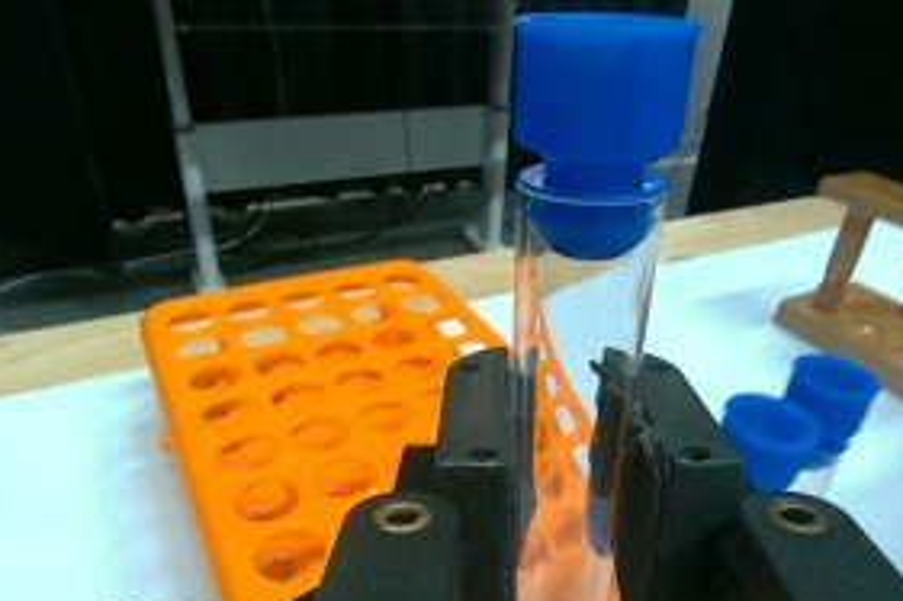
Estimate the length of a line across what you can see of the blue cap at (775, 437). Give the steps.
True size ≈ 1.7 cm
Opposite edges: (752, 394), (796, 476)
Apparent size = √((796 − 752)² + (476 − 394)²) = 93 px
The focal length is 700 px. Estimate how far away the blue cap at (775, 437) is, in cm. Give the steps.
Depth = focal length × true size ÷ apparent size = 700 × 1.7 ÷ 93 = 12.8 cm
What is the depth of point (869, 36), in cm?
115.9
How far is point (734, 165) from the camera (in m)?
1.483
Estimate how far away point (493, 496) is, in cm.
7.2
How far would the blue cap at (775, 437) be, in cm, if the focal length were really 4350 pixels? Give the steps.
Depth = focal length × true size ÷ apparent size = 4350 × 1.7 ÷ 93 = 79.5 cm
